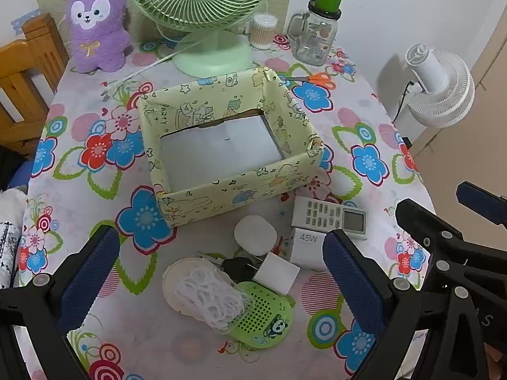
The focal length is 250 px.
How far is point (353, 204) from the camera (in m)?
0.34
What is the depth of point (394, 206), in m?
0.34
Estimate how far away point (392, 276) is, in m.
0.28
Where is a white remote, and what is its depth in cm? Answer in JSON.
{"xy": [329, 218], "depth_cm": 31.3}
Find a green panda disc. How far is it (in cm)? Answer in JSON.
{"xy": [258, 312], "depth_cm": 26.2}
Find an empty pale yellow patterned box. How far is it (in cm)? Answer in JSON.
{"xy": [229, 141], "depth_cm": 39.0}
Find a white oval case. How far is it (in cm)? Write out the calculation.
Pixel: (255, 235)
Endpoints: (239, 220), (271, 250)
Apparent size = √((271 - 239)² + (250 - 220)²) = 44 px
True size ≈ 5.6 cm
Distance from the camera = focal length × true size / apparent size = 250 × 5.6 / 44 = 31.8 cm
